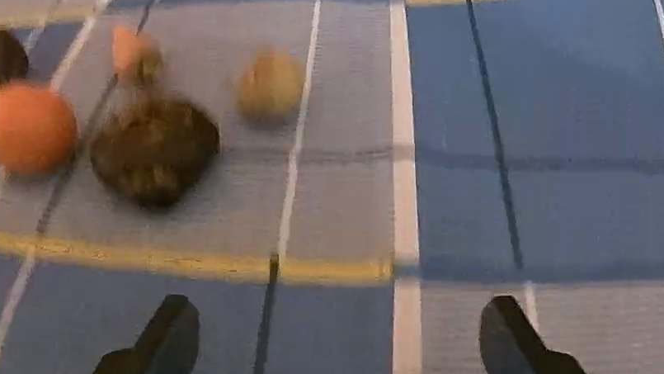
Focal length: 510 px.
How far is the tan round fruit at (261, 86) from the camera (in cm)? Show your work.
True size ~ 2.5 cm
Edges: (237, 81), (302, 96)
Apparent size = sqrt((302 - 237)**2 + (96 - 81)**2) = 67 px
Depth = focal length * true size / apparent size = 510 * 2.5 / 67 = 19.0 cm
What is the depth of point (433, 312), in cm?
14.2
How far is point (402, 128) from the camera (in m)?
0.190
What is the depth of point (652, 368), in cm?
12.2
